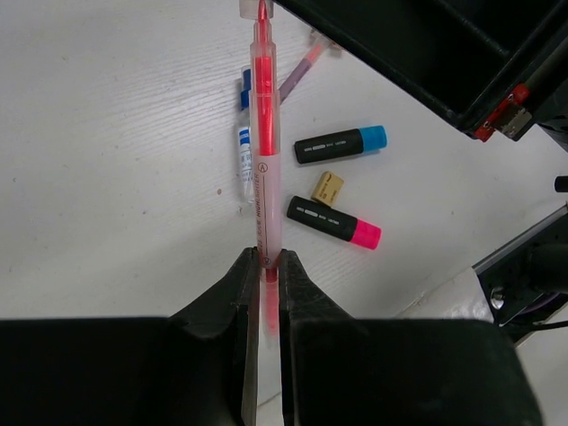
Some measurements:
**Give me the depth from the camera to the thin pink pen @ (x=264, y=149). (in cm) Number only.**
12.1

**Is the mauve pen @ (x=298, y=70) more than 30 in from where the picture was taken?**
no

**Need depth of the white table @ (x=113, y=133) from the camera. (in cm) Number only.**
31.1

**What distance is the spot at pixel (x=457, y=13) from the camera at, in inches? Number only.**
4.1

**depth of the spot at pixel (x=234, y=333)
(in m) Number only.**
0.065

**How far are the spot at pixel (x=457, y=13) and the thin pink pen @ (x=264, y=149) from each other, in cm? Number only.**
7.2

